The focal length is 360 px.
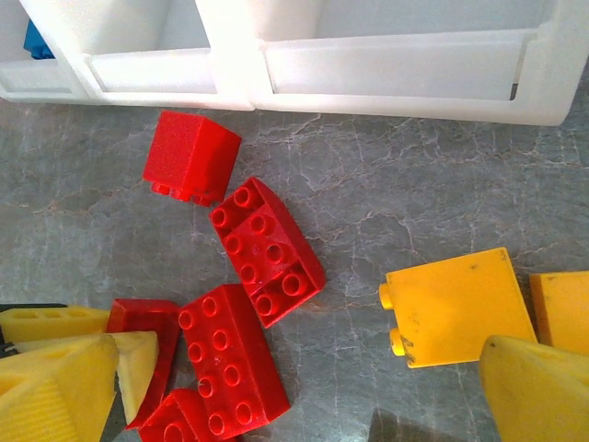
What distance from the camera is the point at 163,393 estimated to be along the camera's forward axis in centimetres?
18.4

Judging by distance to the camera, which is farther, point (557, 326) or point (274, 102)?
point (274, 102)

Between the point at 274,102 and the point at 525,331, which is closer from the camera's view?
the point at 525,331

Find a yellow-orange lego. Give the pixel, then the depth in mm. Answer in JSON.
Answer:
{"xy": [456, 308], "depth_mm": 113}

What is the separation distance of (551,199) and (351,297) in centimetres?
8.7

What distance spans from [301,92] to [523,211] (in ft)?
0.321

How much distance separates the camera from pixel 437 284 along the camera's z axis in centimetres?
11.6

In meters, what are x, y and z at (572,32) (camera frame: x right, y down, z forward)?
(0.073, -0.049, 0.094)

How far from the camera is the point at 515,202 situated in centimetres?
13.7

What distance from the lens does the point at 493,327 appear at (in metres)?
0.107

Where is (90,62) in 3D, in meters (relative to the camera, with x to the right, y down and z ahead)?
(-0.117, -0.088, 0.200)

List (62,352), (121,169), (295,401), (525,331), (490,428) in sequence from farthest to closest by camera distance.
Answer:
(121,169)
(295,401)
(490,428)
(525,331)
(62,352)

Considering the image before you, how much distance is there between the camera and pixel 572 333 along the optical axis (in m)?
0.099

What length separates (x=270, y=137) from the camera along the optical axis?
0.194 meters

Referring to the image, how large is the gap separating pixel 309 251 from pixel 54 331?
13.1 cm

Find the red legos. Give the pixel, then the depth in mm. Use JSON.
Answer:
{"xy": [265, 249], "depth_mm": 162}

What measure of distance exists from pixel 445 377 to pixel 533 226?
0.218ft

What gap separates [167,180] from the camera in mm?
180

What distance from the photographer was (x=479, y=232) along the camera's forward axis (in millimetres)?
141
